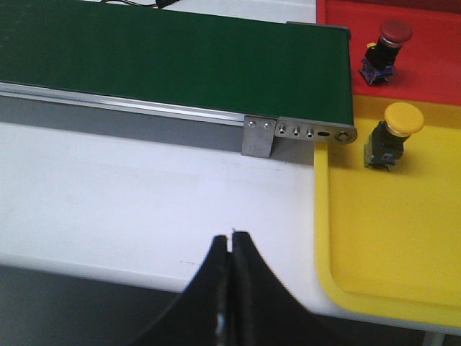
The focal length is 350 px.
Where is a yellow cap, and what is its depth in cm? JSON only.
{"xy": [404, 118], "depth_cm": 34.6}
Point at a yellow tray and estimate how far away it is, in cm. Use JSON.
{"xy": [387, 226], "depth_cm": 36.5}
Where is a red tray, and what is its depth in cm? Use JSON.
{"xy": [428, 64], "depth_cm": 50.1}
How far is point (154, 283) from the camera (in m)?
0.332
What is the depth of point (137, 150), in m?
0.413
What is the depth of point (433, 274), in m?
0.337
